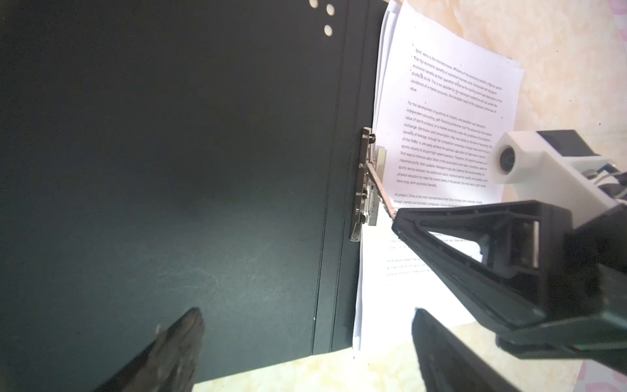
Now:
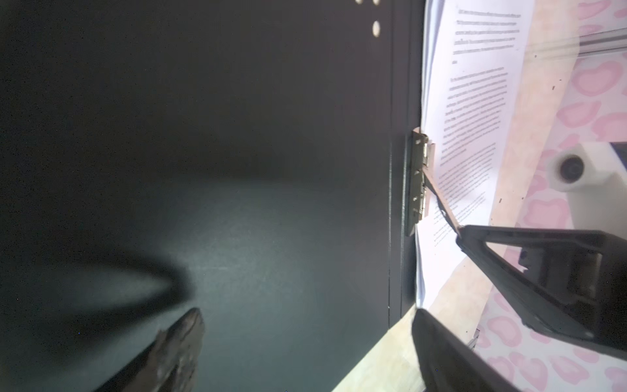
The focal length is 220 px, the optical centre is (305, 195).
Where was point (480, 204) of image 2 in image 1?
hidden
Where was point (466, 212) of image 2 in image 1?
hidden
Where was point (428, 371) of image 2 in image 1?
on the gripper
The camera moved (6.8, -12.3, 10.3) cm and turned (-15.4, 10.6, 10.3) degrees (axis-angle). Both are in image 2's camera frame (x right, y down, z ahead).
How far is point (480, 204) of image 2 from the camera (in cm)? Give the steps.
Match in image 1: hidden, so can't triangulate
Depth by eye ≈ 32.6 cm
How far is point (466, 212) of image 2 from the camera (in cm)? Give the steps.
Match in image 1: hidden, so can't triangulate
Depth by eye ≈ 30.0 cm
